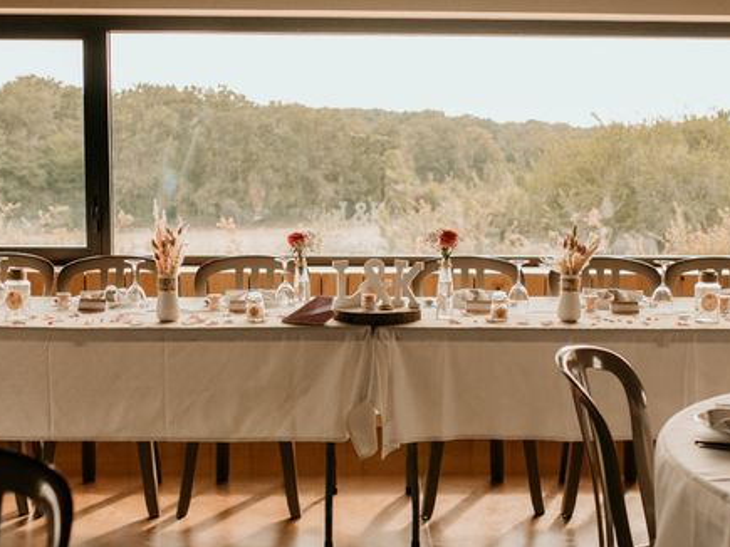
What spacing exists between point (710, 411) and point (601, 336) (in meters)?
1.42

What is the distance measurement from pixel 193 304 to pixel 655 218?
2682 millimetres

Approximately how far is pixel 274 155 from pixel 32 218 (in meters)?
1.34

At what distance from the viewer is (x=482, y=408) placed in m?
3.87

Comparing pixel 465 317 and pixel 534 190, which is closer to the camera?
pixel 465 317

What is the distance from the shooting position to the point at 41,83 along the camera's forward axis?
5.69 m

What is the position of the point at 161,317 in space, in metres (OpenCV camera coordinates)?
(-0.77, 0.17, 4.06)

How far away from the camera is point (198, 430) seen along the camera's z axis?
3.87 metres

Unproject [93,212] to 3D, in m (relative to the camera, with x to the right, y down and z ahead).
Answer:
(-1.45, -0.33, 5.71)

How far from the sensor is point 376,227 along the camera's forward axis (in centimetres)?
586

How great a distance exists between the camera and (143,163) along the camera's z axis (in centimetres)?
577

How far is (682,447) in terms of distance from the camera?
235cm

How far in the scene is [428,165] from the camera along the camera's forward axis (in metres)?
5.84

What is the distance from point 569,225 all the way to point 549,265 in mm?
1345

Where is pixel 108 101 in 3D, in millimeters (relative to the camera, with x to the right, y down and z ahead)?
(-1358, -910, 5680)

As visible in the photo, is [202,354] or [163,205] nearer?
[202,354]

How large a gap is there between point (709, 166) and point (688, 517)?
3981 millimetres

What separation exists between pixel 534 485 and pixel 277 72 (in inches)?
105

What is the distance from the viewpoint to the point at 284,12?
17.9 feet

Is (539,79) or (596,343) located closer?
(596,343)

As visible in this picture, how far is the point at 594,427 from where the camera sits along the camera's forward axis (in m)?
2.40
